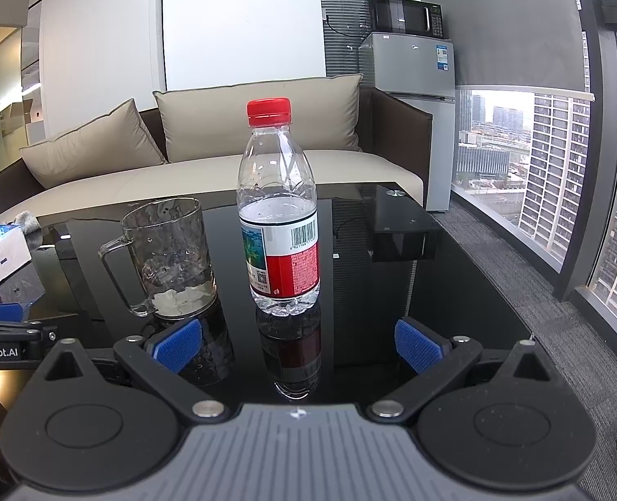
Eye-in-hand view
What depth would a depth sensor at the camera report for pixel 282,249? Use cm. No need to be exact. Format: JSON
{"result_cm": 24}
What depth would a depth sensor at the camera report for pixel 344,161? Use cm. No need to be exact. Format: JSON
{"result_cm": 117}
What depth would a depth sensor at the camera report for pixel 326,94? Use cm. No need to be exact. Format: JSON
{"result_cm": 127}
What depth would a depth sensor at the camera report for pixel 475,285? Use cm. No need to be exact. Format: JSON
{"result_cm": 32}
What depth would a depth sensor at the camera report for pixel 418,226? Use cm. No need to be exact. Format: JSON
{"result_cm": 46}
